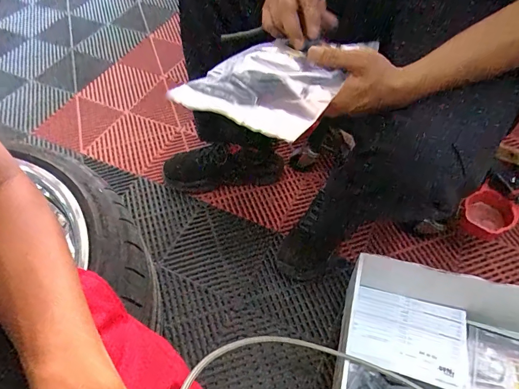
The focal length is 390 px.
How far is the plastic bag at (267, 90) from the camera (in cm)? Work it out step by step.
Opposite edges: (166, 94), (346, 75)
True span ≈ 20.3 cm
Span in pixels = √((346 − 166)² + (94 − 75)²) = 181 px
Depth = focal length × true span ÷ span in pixels = 390 × 20.3 ÷ 181 = 43.7 cm
